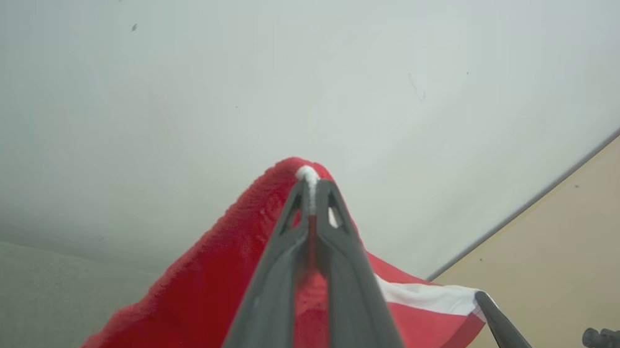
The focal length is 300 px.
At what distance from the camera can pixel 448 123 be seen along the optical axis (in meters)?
0.727

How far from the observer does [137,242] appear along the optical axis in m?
0.523

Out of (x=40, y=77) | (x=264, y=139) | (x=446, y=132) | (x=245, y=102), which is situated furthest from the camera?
(x=446, y=132)

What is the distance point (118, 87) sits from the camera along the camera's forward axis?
382 millimetres

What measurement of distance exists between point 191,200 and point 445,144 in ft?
1.973

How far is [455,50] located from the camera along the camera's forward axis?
616 mm

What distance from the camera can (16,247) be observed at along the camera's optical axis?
41.5cm

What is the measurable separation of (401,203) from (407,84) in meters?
0.319

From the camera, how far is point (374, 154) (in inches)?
26.89

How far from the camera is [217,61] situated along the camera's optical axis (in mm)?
424

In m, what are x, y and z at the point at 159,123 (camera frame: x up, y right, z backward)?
(0.073, -0.215, -0.431)

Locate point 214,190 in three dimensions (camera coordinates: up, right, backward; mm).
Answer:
(-30, -172, -542)

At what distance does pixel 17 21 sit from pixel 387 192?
0.707 meters

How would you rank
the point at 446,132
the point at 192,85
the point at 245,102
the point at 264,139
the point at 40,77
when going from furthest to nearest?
the point at 446,132
the point at 264,139
the point at 245,102
the point at 192,85
the point at 40,77

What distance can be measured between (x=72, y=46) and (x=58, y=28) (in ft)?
0.070

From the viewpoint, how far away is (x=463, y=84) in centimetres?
67.9

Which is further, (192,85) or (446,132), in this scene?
(446,132)

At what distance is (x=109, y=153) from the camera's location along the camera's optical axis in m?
0.421

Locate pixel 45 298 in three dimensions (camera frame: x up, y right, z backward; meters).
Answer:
(-0.140, -0.297, -0.322)

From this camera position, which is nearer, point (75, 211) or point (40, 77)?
point (40, 77)

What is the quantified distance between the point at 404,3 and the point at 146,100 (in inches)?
17.03

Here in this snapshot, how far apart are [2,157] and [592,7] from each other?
1.171 m

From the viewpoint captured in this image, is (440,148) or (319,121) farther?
(440,148)
